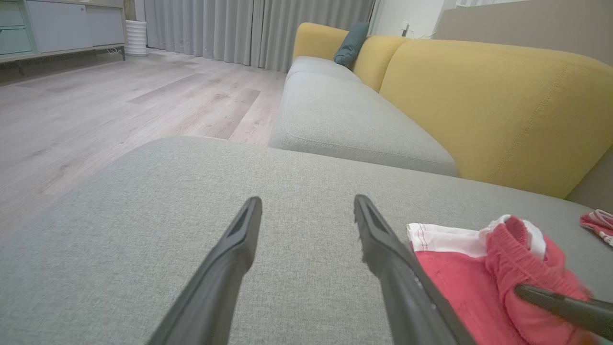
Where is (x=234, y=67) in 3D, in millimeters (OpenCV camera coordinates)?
(-952, -1538, 3097)

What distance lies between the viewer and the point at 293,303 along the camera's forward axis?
196 millimetres

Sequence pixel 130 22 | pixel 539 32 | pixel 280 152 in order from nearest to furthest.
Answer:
1. pixel 280 152
2. pixel 539 32
3. pixel 130 22

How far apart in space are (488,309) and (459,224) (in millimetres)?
140

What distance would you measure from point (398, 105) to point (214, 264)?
134.5cm

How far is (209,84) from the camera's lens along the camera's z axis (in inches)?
84.72

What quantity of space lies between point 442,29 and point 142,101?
2027mm

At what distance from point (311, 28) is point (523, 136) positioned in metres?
2.508

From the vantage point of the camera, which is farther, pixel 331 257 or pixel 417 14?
pixel 417 14

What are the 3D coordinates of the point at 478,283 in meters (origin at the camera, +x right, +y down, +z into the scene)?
(0.167, 0.098, 0.220)

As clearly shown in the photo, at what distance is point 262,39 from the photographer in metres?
3.281

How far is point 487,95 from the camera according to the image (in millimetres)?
672

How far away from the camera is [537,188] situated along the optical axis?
630 millimetres

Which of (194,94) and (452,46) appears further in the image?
(194,94)

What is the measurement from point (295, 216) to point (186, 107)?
5.261 feet

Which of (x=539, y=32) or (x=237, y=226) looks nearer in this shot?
(x=237, y=226)

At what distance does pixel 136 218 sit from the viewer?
24.5cm

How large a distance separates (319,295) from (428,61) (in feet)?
3.853

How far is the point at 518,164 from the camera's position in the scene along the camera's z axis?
0.598 meters

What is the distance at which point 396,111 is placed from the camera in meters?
0.975

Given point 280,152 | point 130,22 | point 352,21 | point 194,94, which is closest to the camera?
point 280,152

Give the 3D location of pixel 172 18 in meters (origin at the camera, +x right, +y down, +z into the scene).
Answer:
(-1.836, -2.248, 3.102)

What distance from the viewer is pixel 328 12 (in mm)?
3129
